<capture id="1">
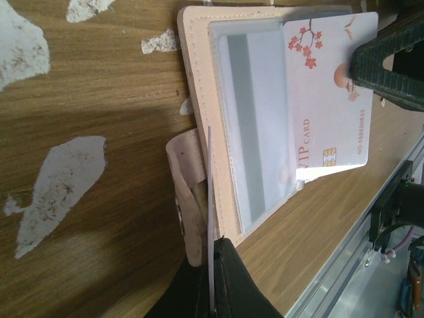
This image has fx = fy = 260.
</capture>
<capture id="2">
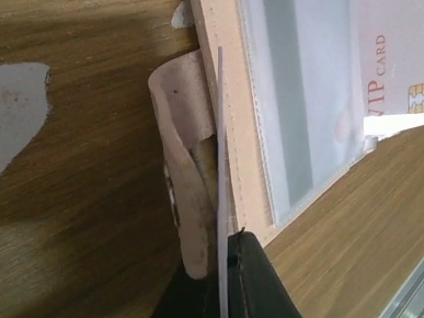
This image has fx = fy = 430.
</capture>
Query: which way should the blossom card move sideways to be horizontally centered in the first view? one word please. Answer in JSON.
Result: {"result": "left"}
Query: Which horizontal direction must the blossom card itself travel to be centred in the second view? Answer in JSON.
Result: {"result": "left"}
